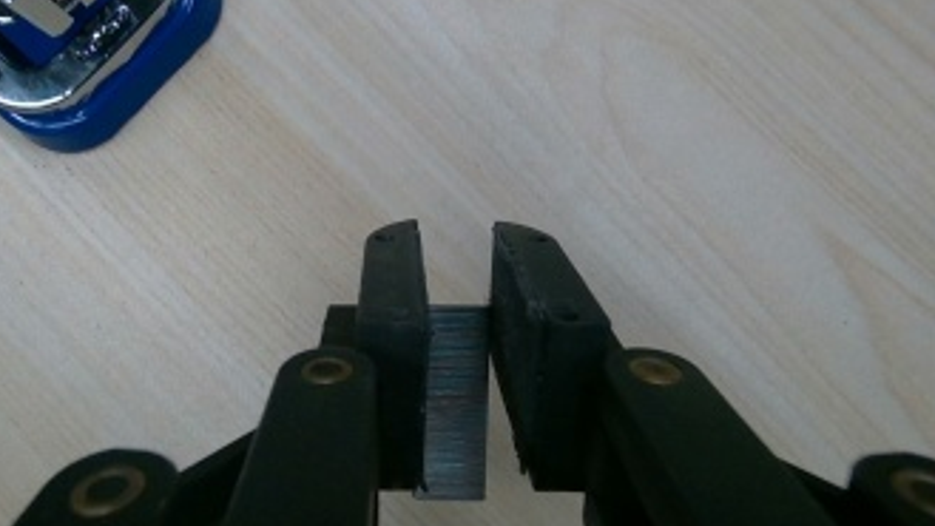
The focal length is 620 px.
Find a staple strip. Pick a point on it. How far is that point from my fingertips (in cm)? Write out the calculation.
Where the fingertips would meet: at (451, 271), depth ≈ 11.2 cm
Staple strip: at (456, 413), depth ≈ 9.5 cm
Forward = object depth − fingertip depth = 9.5 − 11.2 = -1.7 cm
Right of the fingertips ≈ -0.1 cm
Down from the fingertips ≈ 2.1 cm
Total distance = √(forward² + right² + down²) = √((-1.7)² + (-0.1)² + 2.1²) = 2.7 cm
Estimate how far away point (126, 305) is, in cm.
14.0
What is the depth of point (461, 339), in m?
0.096
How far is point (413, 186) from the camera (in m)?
0.144
